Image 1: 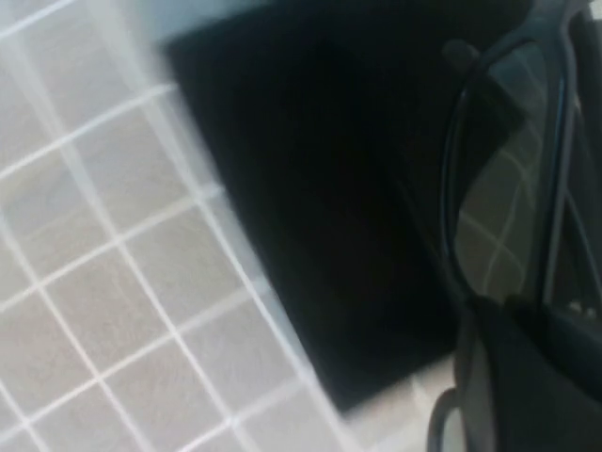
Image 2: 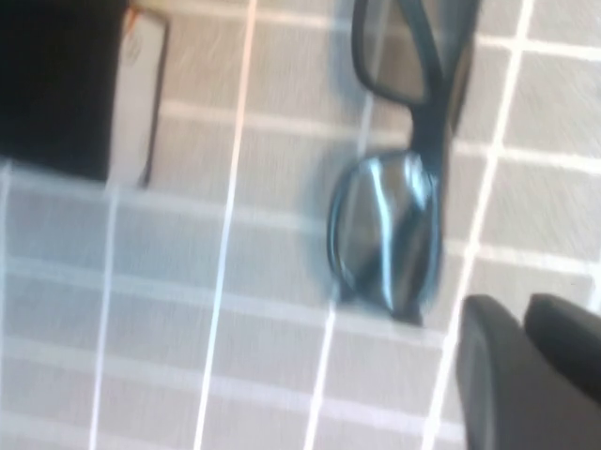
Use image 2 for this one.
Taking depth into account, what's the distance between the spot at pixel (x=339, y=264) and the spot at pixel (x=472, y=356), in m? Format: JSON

{"value_m": 0.122}

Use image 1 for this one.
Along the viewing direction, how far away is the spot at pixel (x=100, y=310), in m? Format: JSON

{"value_m": 0.248}

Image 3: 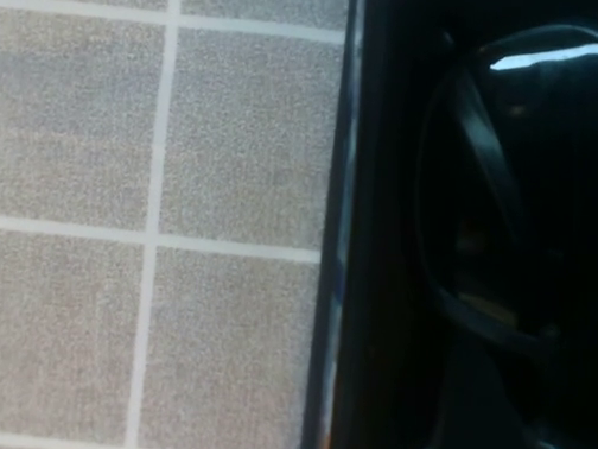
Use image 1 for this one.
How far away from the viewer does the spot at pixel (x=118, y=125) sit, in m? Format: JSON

{"value_m": 0.246}

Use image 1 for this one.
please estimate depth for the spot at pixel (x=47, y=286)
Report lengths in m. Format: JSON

{"value_m": 0.247}

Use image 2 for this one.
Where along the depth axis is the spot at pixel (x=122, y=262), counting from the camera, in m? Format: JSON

{"value_m": 0.244}

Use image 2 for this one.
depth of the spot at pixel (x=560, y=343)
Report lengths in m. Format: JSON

{"value_m": 0.103}

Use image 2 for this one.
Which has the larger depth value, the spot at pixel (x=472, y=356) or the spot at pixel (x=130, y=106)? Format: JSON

{"value": "spot at pixel (x=130, y=106)"}

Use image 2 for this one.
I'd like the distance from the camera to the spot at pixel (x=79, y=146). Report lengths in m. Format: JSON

{"value_m": 0.204}

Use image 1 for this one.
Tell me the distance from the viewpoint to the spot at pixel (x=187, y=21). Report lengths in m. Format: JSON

{"value_m": 0.251}

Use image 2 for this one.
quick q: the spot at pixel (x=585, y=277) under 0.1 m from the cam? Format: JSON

{"value": false}

